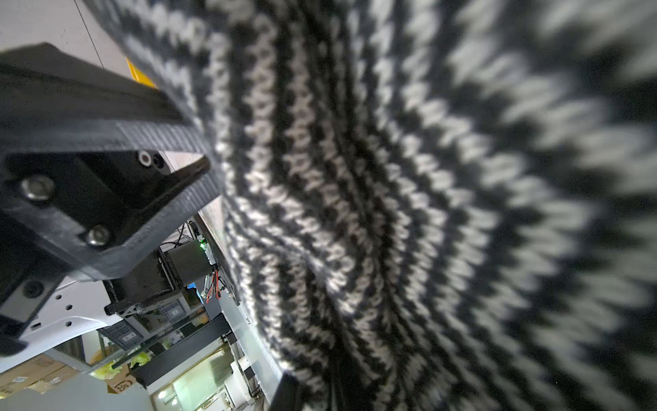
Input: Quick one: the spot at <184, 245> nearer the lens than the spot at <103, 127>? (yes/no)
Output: No.
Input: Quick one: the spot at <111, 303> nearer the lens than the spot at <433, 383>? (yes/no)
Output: No.
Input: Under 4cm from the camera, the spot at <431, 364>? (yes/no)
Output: No.
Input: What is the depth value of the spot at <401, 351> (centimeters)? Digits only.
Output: 8.6
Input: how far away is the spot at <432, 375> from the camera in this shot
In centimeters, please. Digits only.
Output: 7.2
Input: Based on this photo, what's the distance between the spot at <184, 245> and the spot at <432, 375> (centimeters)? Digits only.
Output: 44.9
